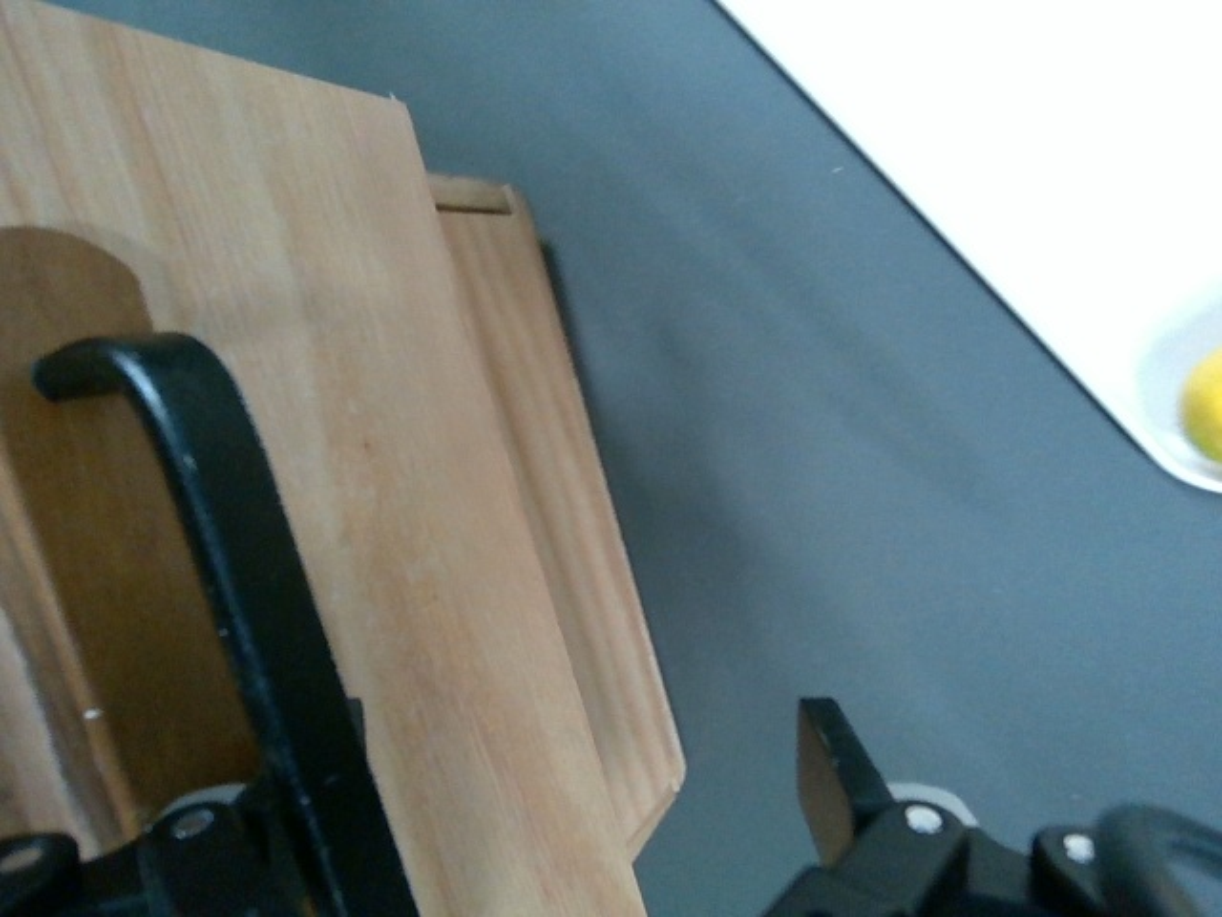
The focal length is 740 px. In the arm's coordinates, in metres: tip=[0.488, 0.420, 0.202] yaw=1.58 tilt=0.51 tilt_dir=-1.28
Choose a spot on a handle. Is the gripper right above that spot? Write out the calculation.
Handle: at (239, 574)
Where the gripper would land: (573, 712)
Gap right in the image ≈ -0.019 m
Gap up in the image ≈ 0.050 m
Image right, in the arm's axes = (cos(yaw), sin(yaw)) = (cos(1.58), sin(1.58)) = (-0.009, 1.000)
Image up, in the arm's axes = (-sin(yaw), cos(yaw)) = (-1.000, -0.009)
Move = gap right × image right + gap up × image up = -0.019 × (-0.009, 1.000) + 0.050 × (-1.000, -0.009) = (-0.050, -0.019) m
Goal = tip + move = (0.488, 0.420) + (-0.050, -0.019) = (0.438, 0.401) m
Length of the move = √((-0.050)² + (-0.019)²) = 0.053 m
Lined up (within 0.02 m)? 0.053 ≥ 0.02, so no
